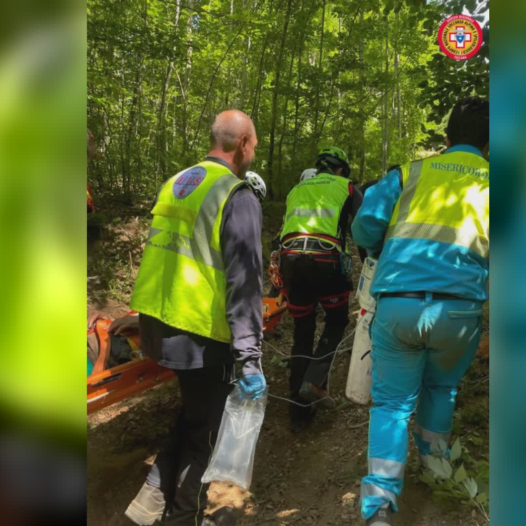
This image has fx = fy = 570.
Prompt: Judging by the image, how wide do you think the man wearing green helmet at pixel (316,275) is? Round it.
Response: 0.4 m

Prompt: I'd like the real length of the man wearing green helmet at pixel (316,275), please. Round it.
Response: 1.7 m

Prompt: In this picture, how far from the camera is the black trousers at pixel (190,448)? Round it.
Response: 2.4 m

